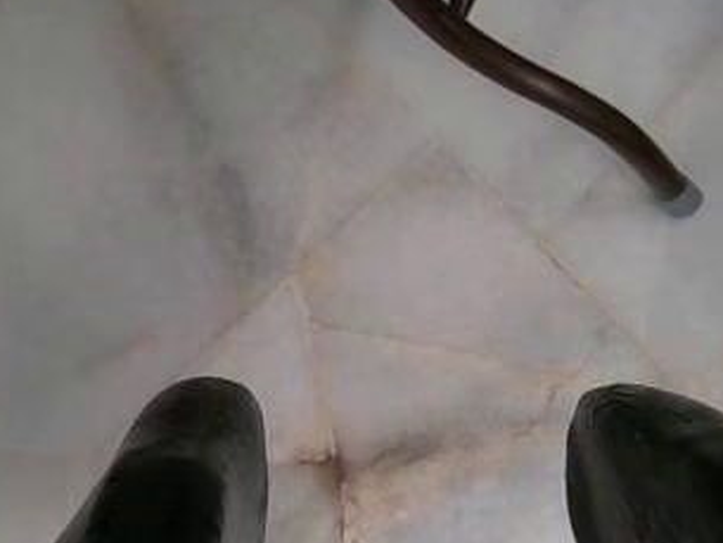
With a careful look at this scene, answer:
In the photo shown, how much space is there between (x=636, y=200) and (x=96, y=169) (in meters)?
0.389

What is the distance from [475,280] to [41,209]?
12.37 inches

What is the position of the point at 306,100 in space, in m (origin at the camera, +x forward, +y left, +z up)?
(0.709, 0.041, 0.123)

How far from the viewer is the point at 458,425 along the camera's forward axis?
0.668m

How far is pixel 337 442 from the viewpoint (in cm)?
66.0

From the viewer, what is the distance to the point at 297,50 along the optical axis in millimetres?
716

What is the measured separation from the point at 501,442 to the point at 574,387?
0.212 ft

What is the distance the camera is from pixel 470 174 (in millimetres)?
706

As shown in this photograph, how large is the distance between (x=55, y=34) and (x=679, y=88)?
45.9 cm

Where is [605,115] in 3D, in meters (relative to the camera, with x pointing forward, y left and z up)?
(0.627, -0.152, 0.097)

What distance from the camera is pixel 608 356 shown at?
68.6 cm

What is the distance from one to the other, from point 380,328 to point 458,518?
0.463 ft

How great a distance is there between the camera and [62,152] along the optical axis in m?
0.689

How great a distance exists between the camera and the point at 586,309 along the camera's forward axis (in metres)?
0.692

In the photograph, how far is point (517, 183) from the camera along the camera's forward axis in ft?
2.321

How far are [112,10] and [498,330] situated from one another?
1.206 ft

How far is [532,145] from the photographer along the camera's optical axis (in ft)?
2.342

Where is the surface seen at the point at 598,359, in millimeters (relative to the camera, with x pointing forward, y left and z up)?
(685, -164, -62)
